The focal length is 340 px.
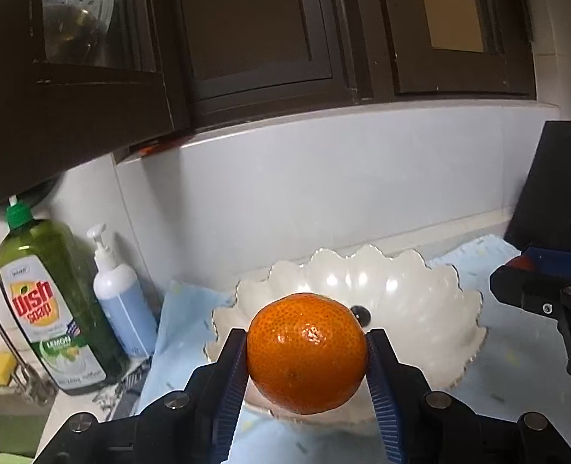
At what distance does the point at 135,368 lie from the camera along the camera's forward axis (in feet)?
1.22

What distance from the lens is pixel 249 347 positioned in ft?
0.35

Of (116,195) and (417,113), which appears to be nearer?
(116,195)

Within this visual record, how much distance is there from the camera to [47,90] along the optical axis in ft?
0.51

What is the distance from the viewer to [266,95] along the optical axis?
20.53 inches

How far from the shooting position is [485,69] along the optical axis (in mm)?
485

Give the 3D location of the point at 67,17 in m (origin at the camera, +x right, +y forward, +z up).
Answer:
(-0.246, 0.257, 0.242)

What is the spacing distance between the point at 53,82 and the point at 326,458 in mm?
347

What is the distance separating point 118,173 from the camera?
1.249 feet

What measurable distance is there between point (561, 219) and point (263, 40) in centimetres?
54.1

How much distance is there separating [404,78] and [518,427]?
52.0cm

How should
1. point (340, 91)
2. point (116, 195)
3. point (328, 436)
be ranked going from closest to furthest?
point (328, 436)
point (116, 195)
point (340, 91)

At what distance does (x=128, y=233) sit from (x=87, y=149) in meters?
0.23

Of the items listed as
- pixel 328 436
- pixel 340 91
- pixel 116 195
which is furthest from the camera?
pixel 340 91

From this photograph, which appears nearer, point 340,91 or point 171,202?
point 171,202

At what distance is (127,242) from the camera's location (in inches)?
16.20

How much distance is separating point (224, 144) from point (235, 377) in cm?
34.4

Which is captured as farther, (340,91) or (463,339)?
(340,91)

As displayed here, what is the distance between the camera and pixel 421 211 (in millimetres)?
481

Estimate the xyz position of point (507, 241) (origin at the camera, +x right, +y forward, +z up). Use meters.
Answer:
(0.384, 0.490, -0.011)

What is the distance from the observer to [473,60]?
47.6 cm

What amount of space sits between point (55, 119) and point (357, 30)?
1.490ft

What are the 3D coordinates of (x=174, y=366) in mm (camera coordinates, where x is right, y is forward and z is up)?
(-141, 378, -165)
